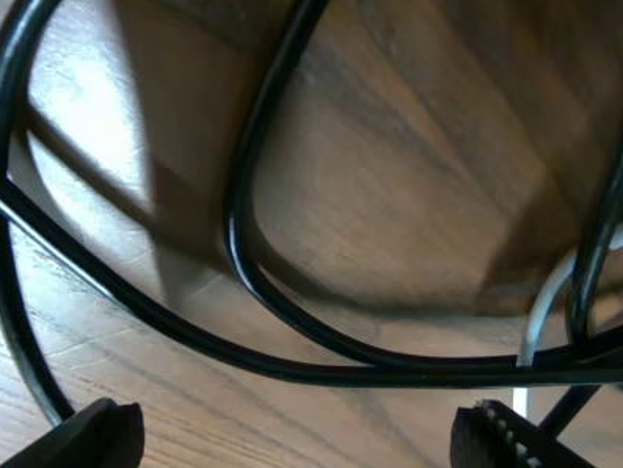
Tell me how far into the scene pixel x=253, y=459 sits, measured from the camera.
Roughly 15.8 cm.

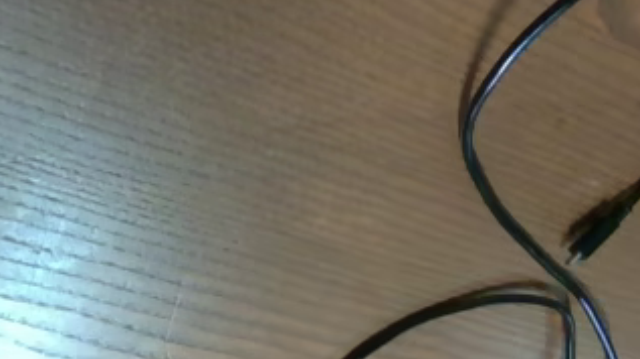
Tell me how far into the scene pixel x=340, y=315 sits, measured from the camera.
Roughly 26.8 cm.

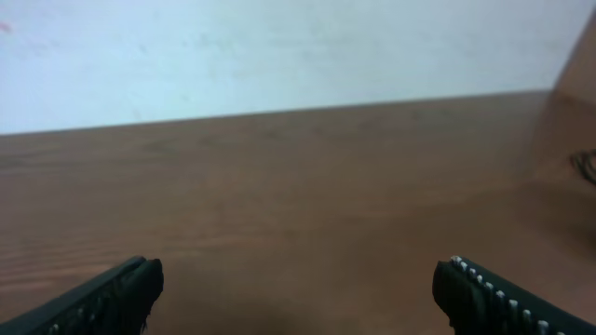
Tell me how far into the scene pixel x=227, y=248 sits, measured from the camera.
Roughly 32.9 cm.

